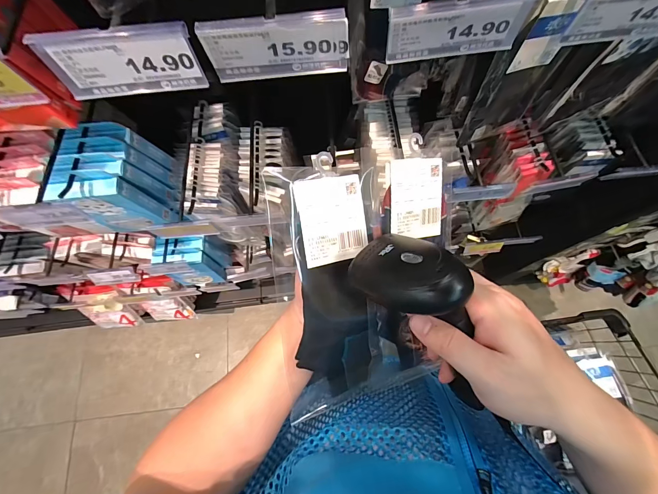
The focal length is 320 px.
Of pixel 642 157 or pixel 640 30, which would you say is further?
pixel 642 157

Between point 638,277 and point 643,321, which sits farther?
point 643,321

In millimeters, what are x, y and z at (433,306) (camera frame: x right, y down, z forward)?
(77, 43, 232)

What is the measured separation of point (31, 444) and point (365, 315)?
59.60 inches

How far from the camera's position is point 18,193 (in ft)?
1.70

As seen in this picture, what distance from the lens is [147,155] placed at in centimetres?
58.5

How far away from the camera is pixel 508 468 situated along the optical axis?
247 mm

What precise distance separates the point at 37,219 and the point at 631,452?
648 mm

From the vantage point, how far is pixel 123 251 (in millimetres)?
763

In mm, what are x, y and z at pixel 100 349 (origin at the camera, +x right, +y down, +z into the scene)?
(-863, 386, 1307)

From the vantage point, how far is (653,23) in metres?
0.23

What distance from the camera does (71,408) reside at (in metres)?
1.25

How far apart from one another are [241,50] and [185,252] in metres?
0.61

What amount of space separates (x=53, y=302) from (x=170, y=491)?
1.01 m

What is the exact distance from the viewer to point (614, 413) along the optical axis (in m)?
0.21

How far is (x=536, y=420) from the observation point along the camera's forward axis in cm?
20.8

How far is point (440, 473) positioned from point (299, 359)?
0.15 meters

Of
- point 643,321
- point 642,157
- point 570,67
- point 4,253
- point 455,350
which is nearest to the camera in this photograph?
point 455,350

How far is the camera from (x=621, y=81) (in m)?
0.40

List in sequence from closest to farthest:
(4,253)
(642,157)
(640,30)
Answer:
(640,30), (642,157), (4,253)

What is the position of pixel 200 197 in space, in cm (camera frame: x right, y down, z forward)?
(-22.9, -9.1, 60.0)

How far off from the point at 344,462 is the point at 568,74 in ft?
1.68

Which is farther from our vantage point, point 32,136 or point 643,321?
point 643,321
